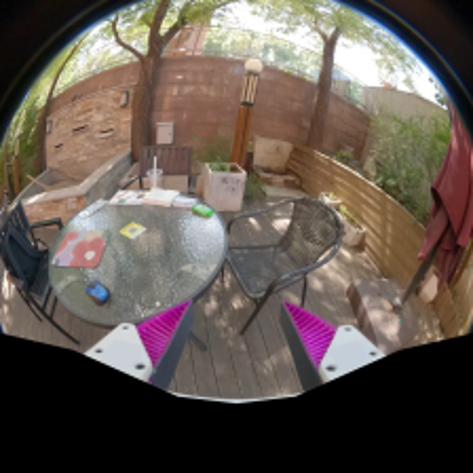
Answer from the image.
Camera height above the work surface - 42.1 centimetres
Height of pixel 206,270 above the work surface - 0.0 centimetres
